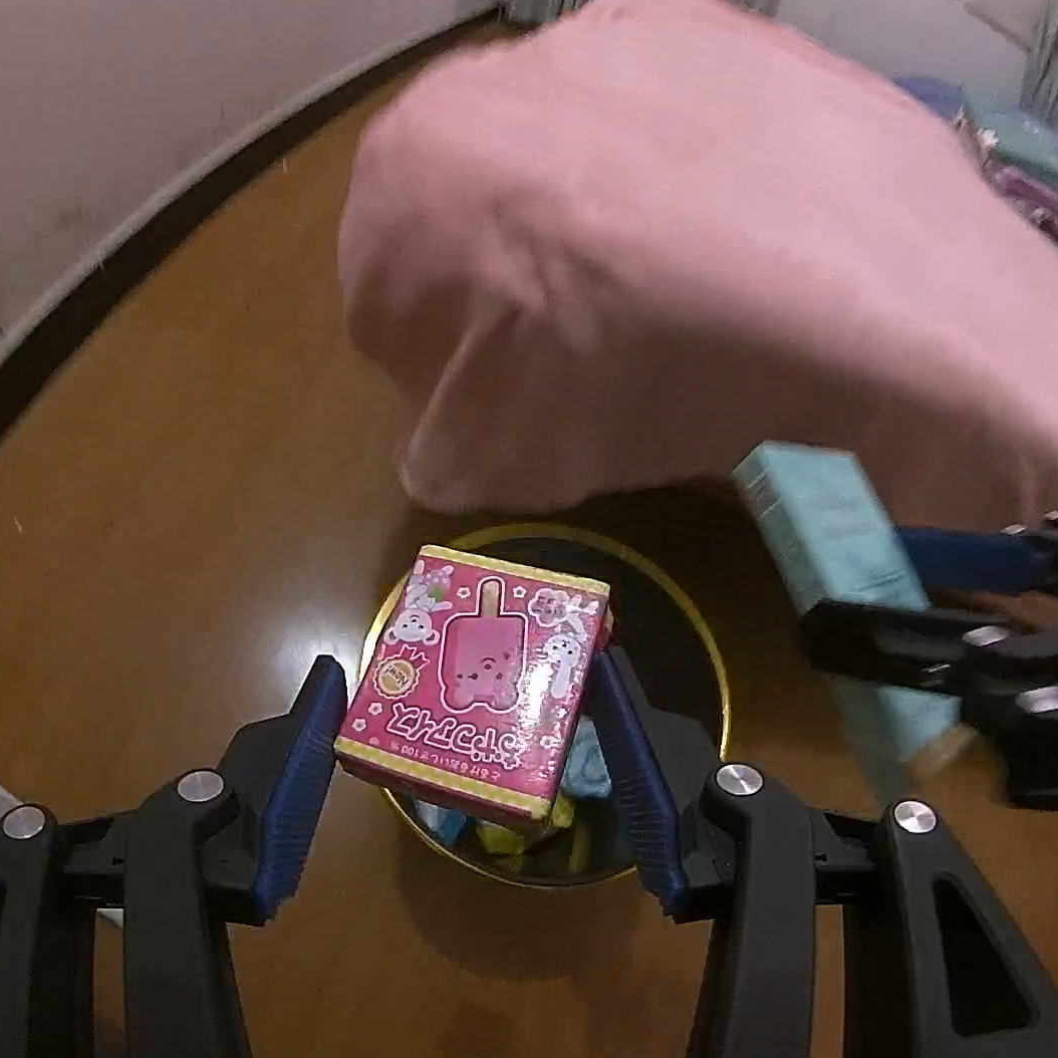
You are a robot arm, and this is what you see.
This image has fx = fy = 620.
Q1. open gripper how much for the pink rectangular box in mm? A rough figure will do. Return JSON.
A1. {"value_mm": 40}

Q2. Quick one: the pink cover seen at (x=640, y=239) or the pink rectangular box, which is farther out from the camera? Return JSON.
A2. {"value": "pink cover"}

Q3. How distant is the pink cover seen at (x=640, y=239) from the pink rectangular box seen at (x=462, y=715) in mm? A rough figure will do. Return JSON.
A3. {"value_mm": 315}

